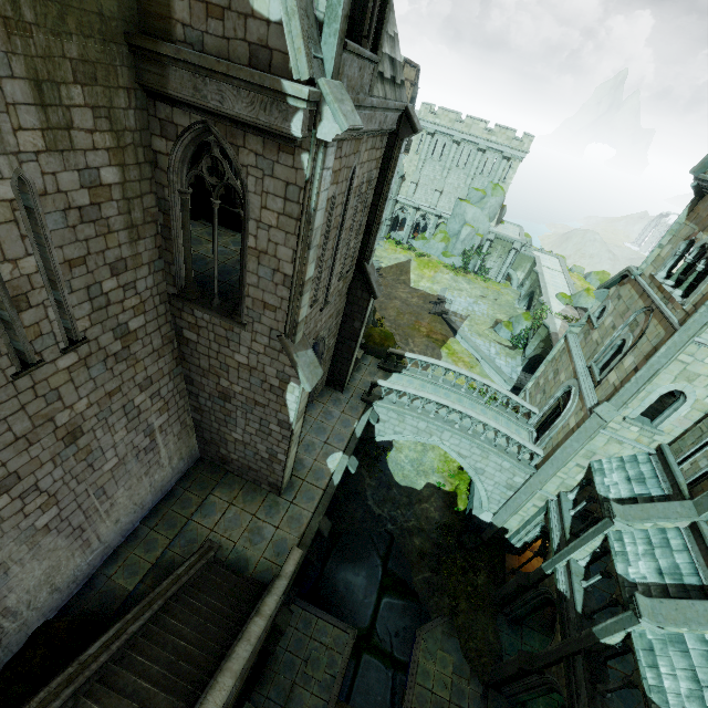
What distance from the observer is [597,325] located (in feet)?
59.1

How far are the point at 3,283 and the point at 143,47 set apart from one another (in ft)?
16.0

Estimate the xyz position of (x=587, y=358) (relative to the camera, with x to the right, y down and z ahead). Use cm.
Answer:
(1165, 25, 1762)

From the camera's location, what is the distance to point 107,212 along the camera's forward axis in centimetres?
742

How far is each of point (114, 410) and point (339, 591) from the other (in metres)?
14.2

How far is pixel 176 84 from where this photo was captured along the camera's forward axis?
21.8ft

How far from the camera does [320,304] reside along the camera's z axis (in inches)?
487

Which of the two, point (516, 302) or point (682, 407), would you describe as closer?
point (682, 407)

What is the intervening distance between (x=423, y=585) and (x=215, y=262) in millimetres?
18729

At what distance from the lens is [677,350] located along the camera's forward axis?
39.7ft

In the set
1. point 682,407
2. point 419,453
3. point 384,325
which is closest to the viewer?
point 682,407

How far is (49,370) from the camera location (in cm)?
754

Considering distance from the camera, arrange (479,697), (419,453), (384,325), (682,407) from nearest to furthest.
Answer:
(682,407) → (479,697) → (419,453) → (384,325)

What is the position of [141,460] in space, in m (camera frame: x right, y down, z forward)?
(-6.65, 3.33, 11.05)

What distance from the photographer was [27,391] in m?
7.25

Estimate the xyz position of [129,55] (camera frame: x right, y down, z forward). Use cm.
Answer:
(-418, -556, 660)

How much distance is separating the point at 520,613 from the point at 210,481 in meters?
15.9

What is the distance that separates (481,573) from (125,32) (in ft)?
80.6

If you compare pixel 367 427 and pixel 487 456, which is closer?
pixel 487 456

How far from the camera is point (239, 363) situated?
414 inches

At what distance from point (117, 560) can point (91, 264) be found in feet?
29.8

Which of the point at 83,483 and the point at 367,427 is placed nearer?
the point at 83,483

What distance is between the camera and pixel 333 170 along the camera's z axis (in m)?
8.84
